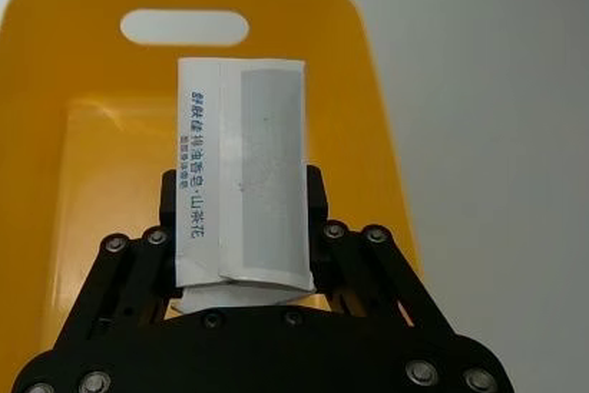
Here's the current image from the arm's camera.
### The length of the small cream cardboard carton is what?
2.4 in.

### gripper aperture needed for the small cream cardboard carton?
1.4 in.

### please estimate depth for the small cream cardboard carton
6.0 in.

